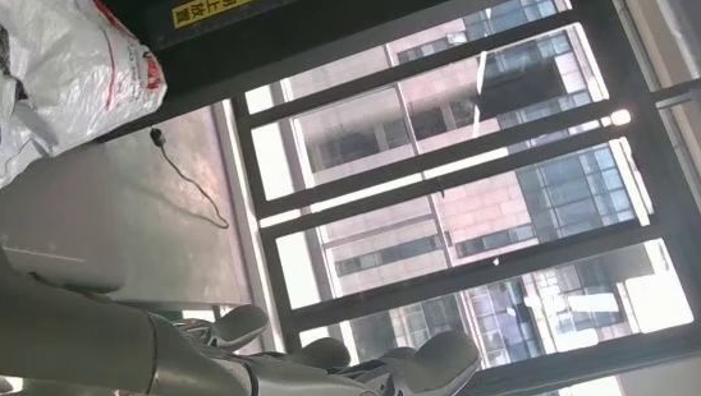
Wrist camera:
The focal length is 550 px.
measured depth of the spot at [256, 17] = 19 inches
measured depth of the spot at [598, 342] = 88 inches
measured depth of the spot at [260, 0] = 19 inches
measured depth of the spot at [274, 19] = 19 inches
measured depth of the spot at [385, 339] = 98 inches
measured depth of the spot at [677, 330] = 85 inches
